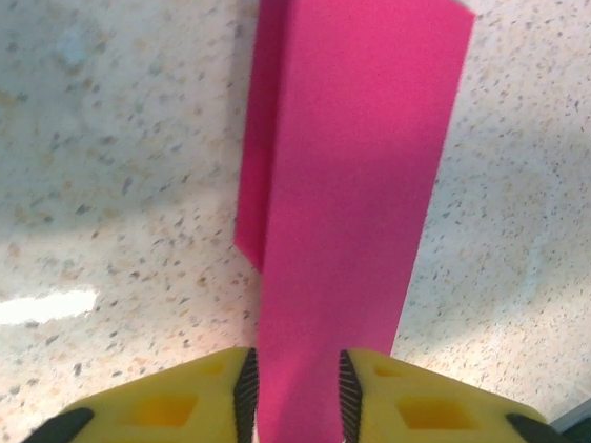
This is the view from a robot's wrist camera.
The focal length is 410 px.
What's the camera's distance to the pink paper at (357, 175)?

15.1 cm.

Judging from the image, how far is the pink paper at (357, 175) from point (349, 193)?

0.7 cm.

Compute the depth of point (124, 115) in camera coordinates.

11.2 cm.

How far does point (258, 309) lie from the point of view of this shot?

16.1 cm.

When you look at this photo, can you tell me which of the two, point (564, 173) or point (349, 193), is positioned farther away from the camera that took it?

Point (564, 173).

